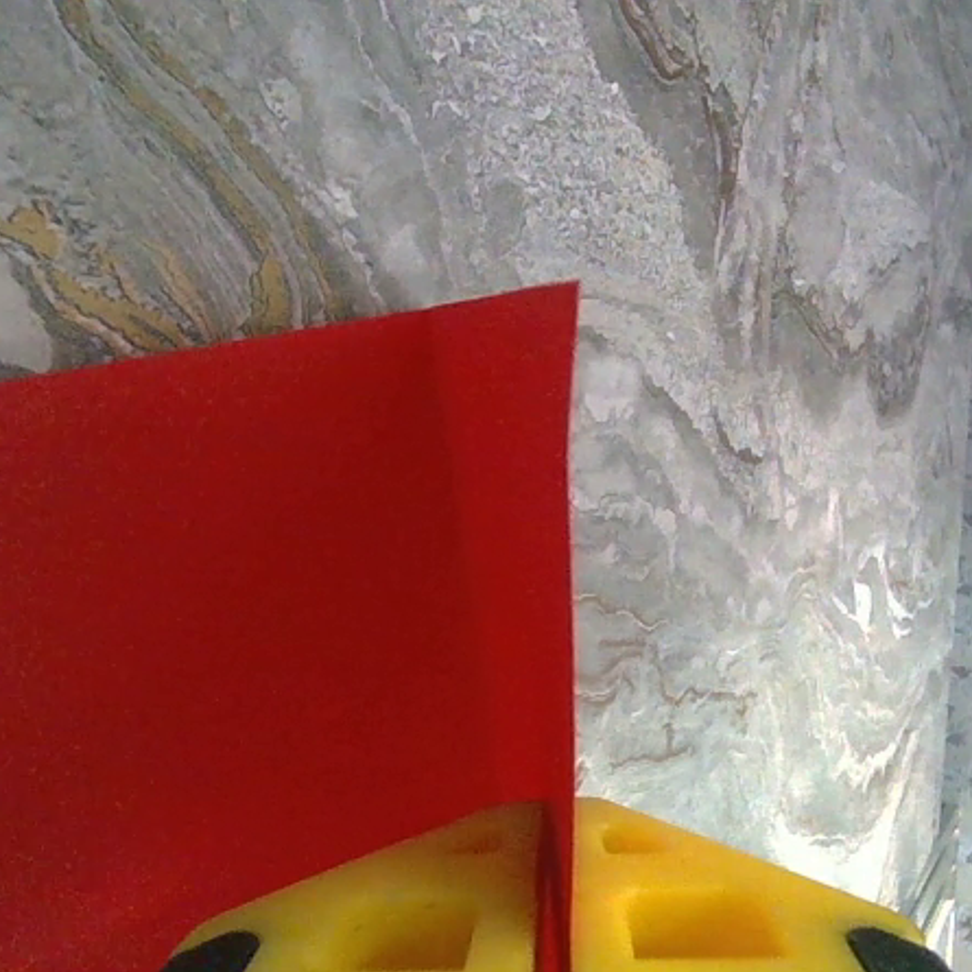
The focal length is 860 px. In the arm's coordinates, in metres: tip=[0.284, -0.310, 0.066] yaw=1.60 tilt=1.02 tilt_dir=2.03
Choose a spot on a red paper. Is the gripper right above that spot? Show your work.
Red paper: pixel (193, 625)
Going straight down, the gripper lands at: (272, 760)
Gap right in the image: about -0.011 m
Gap up in the image: about 0.020 m
Image right, in the arm's axes = (cos(yaw), sin(yaw)) = (cos(1.60), sin(1.60)) = (-0.029, 1.000)
Image up, in the arm's axes = (-sin(yaw), cos(yaw)) = (-1.000, -0.029)
Move = gap right * image right + gap up * image up = -0.011 * (-0.029, 1.000) + 0.020 * (-1.000, -0.029) = (-0.020, -0.012) m
New position = tip + move = (0.284, -0.310) + (-0.020, -0.012) = (0.264, -0.322) m
Length of the move = sqrt((-0.020)^2 + (-0.012)^2) = 0.023 m
Lined up (within 0.02 m)? 0.023 >= 0.02, so no
